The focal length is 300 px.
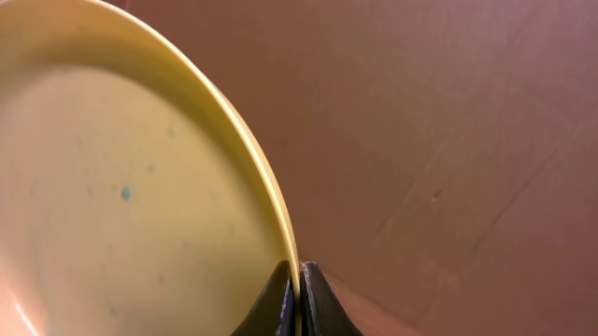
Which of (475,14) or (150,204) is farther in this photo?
(475,14)

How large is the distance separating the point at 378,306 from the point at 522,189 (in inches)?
11.92

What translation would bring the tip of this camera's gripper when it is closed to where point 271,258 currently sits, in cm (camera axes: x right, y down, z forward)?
(-0.9, -0.2, 1.5)

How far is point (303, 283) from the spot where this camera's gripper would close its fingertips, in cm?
1.7

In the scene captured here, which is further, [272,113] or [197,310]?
[272,113]

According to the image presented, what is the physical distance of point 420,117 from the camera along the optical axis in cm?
45.6

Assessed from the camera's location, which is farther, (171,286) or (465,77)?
(465,77)

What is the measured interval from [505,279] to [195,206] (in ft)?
1.744

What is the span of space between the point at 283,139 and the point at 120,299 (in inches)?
16.73

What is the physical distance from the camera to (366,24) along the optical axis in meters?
0.450

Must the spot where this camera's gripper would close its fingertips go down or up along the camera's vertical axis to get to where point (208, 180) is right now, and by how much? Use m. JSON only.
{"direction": "up", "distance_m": 0.030}

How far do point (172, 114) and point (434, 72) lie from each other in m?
0.423

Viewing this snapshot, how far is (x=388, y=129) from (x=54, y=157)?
0.430 meters

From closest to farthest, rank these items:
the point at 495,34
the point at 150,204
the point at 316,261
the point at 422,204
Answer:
1. the point at 150,204
2. the point at 495,34
3. the point at 422,204
4. the point at 316,261

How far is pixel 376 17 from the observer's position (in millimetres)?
444

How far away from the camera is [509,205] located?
0.442 metres

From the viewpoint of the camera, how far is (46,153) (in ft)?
0.421

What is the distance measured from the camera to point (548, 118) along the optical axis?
404 mm

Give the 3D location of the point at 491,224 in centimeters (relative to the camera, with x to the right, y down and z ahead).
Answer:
(29.5, 8.8, 45.6)

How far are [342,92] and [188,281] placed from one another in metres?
0.416

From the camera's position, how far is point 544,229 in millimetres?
432

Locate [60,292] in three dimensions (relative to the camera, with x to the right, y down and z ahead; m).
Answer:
(-0.107, 0.057, 0.136)

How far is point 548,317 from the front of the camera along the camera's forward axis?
0.456m

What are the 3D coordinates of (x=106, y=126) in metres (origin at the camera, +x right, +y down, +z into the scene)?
(-0.076, -0.016, 0.120)

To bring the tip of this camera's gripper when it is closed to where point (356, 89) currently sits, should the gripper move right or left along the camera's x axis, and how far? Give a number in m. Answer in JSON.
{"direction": "right", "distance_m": 0.095}

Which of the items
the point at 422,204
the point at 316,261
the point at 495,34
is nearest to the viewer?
the point at 495,34

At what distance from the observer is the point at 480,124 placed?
1.416ft
